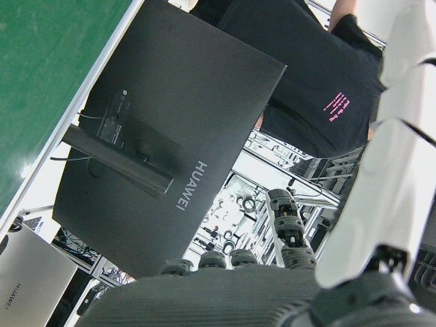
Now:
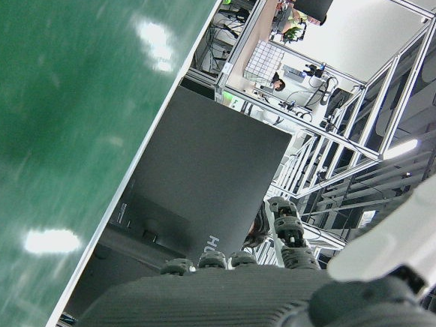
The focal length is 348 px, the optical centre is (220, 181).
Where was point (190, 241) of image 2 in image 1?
[179, 165]
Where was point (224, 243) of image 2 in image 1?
[212, 169]
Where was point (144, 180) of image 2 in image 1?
[139, 103]
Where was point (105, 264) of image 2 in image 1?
[99, 183]
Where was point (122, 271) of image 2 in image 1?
[115, 191]
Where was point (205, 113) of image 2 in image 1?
[201, 38]
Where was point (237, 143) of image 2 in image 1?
[231, 70]
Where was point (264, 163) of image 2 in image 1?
[255, 91]
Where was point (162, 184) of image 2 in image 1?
[156, 108]
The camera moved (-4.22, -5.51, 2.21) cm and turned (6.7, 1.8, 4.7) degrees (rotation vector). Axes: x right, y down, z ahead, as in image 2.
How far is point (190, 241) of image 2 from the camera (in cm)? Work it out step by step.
Match in image 1: (179, 165)
Lens distortion: small
With the camera's turn undone = (179, 165) rotated by (-6.7, -1.8, -4.7) degrees = (168, 210)
Disparity in y = 210 - 241 = -31 px
Pixels from centre = 210 - 181 = 29 px
Depth = (focal length * move down - pixels from centre * move ahead) / disparity = (348 * (-5.51) - 29 * 2.21) / (-31) = (-1917.48 - 64.09) / (-31) = -1981.57 / (-31) = 63.9 cm
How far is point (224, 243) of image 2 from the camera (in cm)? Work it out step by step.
Match in image 1: (212, 169)
Lens distortion: small
With the camera's turn undone = (212, 169) rotated by (-6.7, -1.8, -4.7) degrees = (202, 211)
Disparity in y = 211 - 243 = -32 px
Pixels from centre = 211 - 181 = 30 px
Depth = (focal length * move down - pixels from centre * move ahead) / disparity = (348 * (-5.51) - 30 * 2.21) / (-32) = (-1917.48 - 66.3) / (-32) = -1983.78 / (-32) = 62.0 cm
